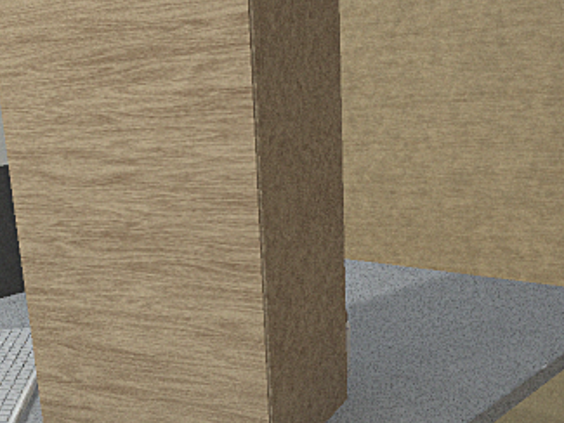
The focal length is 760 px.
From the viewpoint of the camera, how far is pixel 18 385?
1043 millimetres

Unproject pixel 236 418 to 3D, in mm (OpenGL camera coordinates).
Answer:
(-48, -225, -804)

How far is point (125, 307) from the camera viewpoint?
84.2 centimetres

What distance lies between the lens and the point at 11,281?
1623 millimetres

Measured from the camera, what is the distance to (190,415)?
830mm

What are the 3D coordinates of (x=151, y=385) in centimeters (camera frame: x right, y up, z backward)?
(-14.9, -20.0, -84.6)

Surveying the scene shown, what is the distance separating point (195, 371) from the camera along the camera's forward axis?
2.680 ft

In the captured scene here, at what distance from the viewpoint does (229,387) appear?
0.801 meters

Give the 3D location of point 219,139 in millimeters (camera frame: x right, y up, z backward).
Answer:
(-62, 70, -757)

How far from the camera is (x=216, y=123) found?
756 mm

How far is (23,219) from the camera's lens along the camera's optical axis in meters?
0.884

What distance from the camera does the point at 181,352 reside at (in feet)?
2.691
